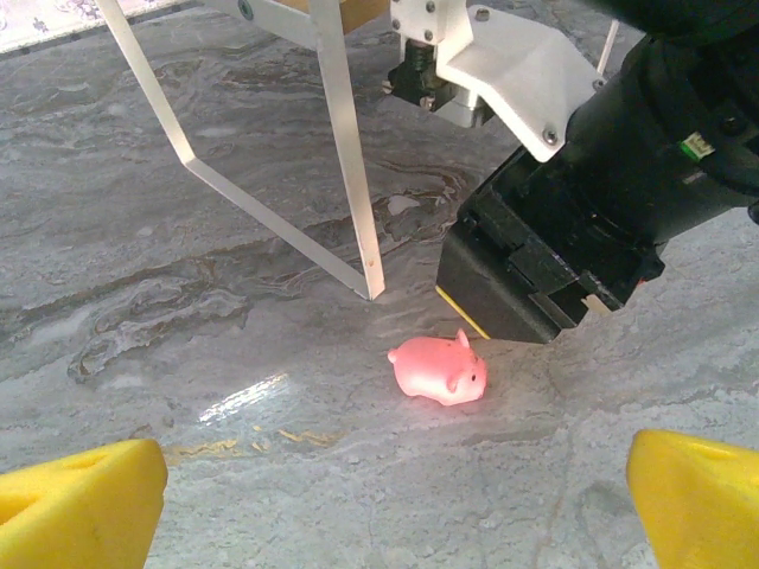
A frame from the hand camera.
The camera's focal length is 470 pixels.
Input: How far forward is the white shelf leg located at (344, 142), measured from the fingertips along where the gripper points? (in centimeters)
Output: 12.5cm
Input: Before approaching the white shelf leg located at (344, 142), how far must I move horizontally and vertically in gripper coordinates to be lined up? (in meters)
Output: 0.019m left, 0.043m up
